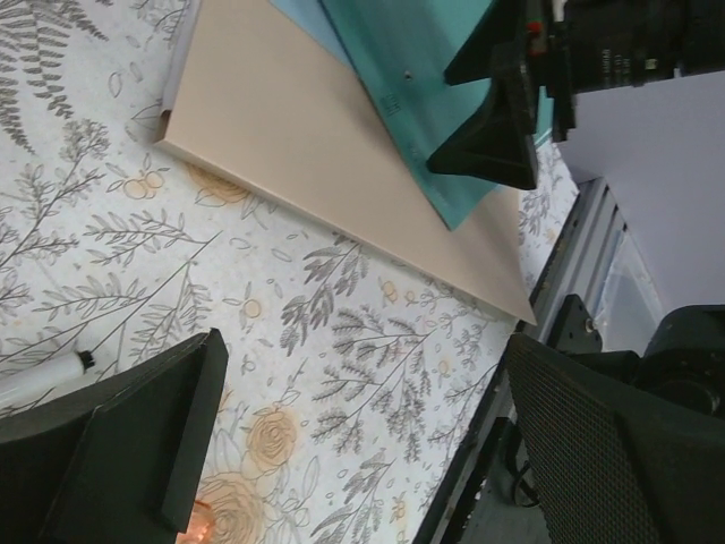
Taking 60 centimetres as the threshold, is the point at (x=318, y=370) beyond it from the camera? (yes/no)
no

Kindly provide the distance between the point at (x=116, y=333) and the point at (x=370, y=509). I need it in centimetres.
16.5 centimetres or so.

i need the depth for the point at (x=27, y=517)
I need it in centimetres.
About 6.5 centimetres from the camera.

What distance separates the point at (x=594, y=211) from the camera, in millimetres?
Roughly 567 millimetres.

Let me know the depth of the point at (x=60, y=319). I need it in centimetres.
Its depth is about 18.9 centimetres.

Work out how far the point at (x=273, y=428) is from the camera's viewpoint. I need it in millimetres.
That's 239 millimetres.

